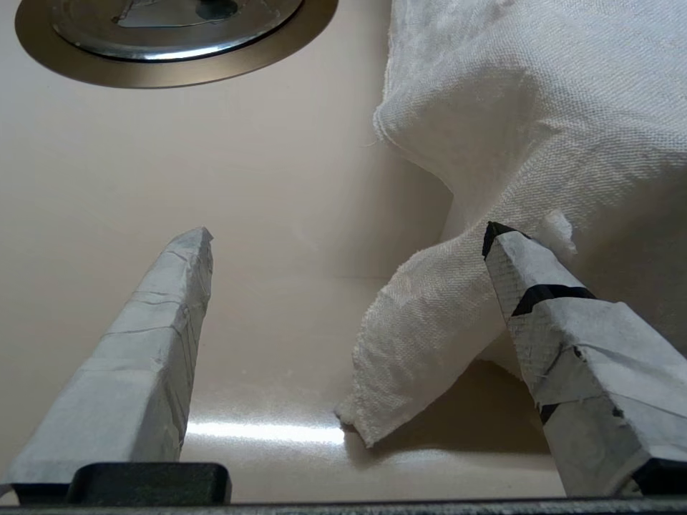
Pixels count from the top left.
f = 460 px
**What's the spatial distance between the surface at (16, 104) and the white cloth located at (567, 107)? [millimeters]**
393

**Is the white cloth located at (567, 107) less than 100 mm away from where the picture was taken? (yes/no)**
No

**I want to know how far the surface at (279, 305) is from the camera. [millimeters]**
250

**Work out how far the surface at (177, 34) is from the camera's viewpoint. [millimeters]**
384

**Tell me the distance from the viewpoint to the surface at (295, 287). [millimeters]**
257

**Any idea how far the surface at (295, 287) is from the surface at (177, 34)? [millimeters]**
270

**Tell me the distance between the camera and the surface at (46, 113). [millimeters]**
338

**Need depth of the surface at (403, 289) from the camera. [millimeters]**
173

